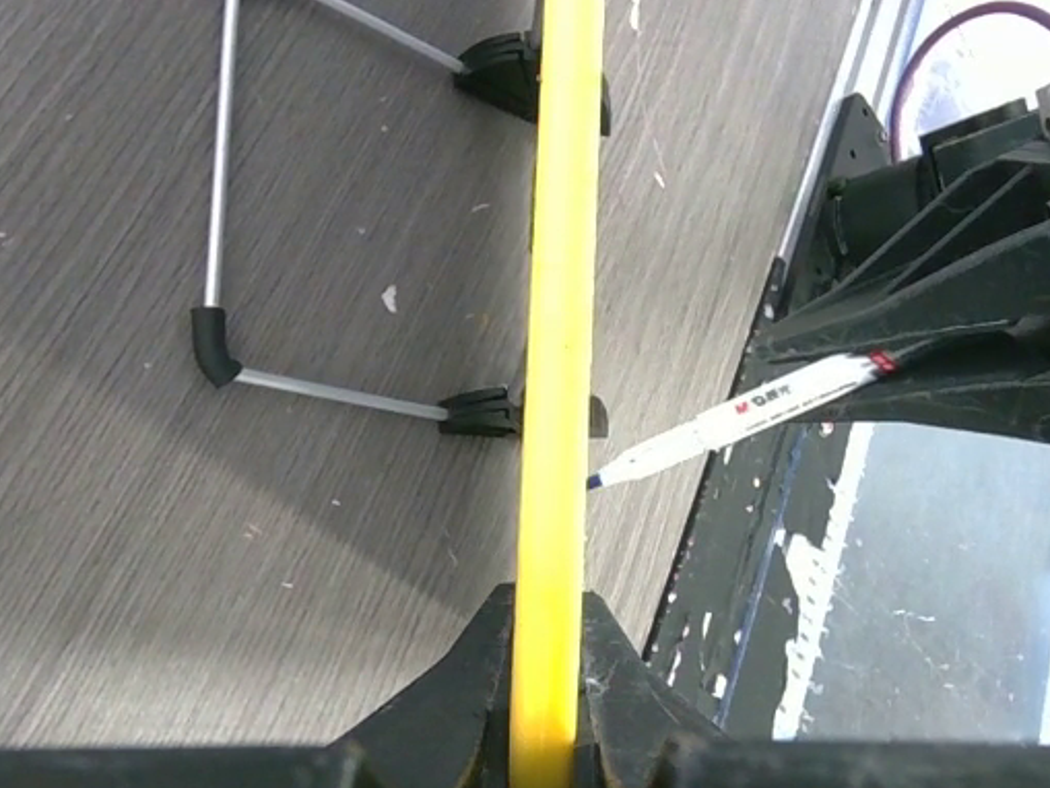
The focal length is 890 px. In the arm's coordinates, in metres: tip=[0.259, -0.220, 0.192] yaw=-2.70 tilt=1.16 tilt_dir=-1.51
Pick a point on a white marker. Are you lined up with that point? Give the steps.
White marker: at (838, 374)
Going straight down, the gripper lands at: (179, 616)
Error right in the picture ~ 0.103 m
Error up in the picture ~ 0.061 m
Picture right, in the arm's axes = (cos(yaw), sin(yaw)) = (cos(-2.70), sin(-2.70)) = (-0.904, -0.427)
Picture up, in the arm's axes = (-sin(yaw), cos(yaw)) = (0.427, -0.904)
Move = error right * picture right + error up * picture up = 0.103 * (-0.904, -0.427) + 0.061 * (0.427, -0.904) = (-0.067, -0.099) m
Goal = tip + move = (0.259, -0.220) + (-0.067, -0.099) = (0.192, -0.319) m
Distance to move = sqrt((-0.067)**2 + (-0.099)**2) = 0.120 m
Lined up (within 0.02 m)? 0.120 >= 0.02, so no
